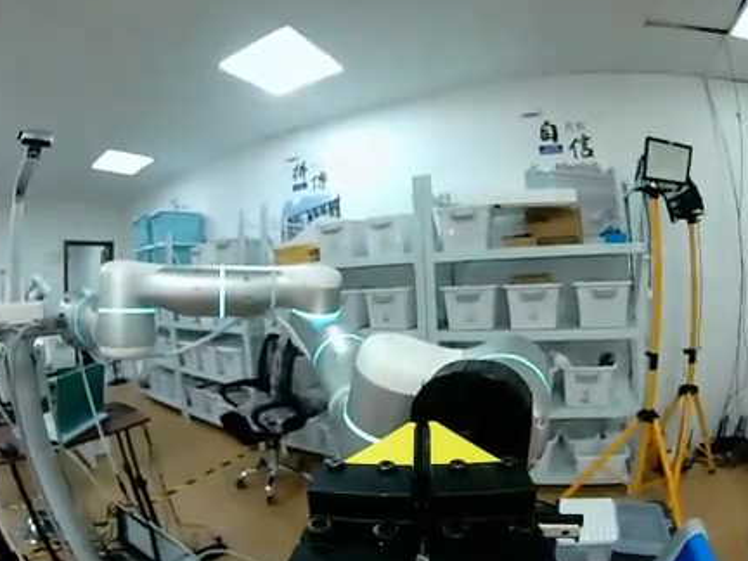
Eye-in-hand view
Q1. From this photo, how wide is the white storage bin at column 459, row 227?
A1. 262 mm.

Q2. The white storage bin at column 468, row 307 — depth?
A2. 1868 mm.

